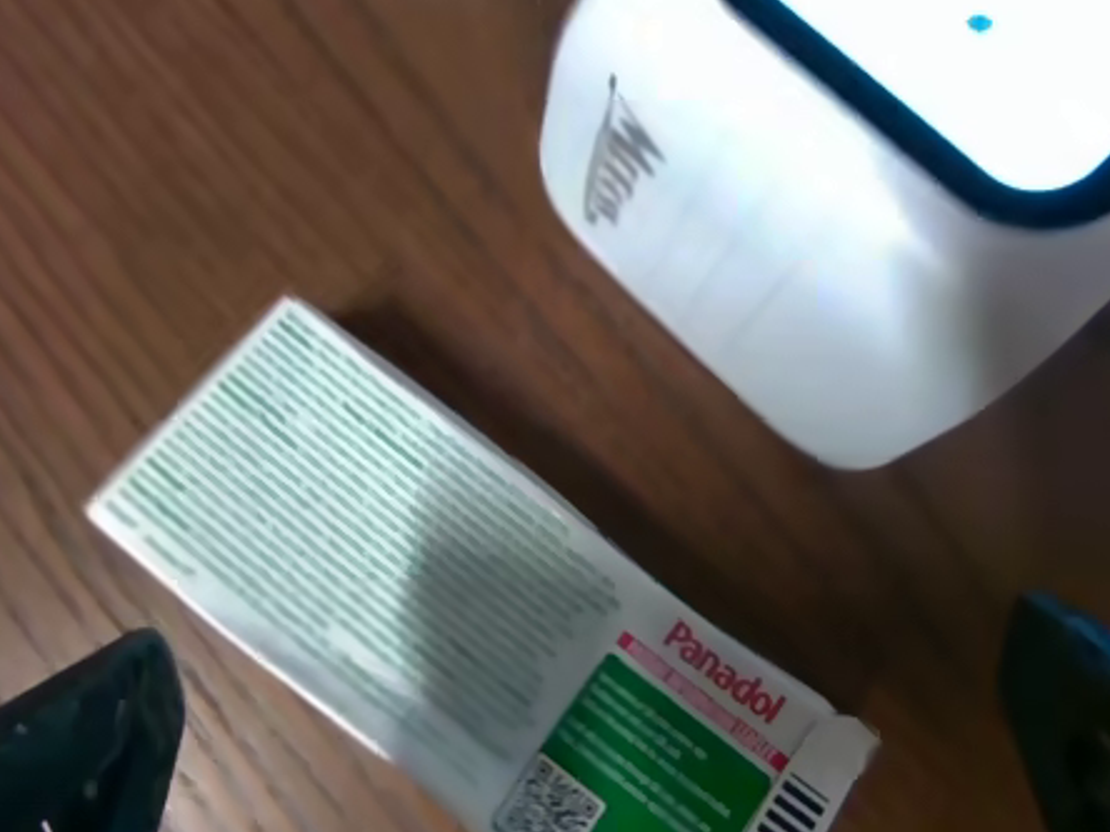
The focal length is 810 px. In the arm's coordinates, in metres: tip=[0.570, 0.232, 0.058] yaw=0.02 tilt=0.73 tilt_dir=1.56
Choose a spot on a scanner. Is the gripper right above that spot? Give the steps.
Scanner: pixel (916, 178)
Where the gripper would land: (564, 671)
Gap right in the image: about 0.045 m
Gap up in the image: about 0.062 m
Image right, in the arm's axes = (cos(yaw), sin(yaw)) = (cos(0.02), sin(0.02)) = (1.000, 0.020)
Image up, in the arm's axes = (-sin(yaw), cos(yaw)) = (-0.020, 1.000)
Move = gap right * image right + gap up * image up = 0.045 * (1.000, 0.020) + 0.062 * (-0.020, 1.000) = (0.044, 0.063) m
Goal = tip + move = (0.570, 0.232) + (0.044, 0.063) = (0.614, 0.295) m
Distance to move = sqrt(0.044^2 + 0.063^2) = 0.077 m
Lined up (within 0.02 m)? 0.077 >= 0.02, so no
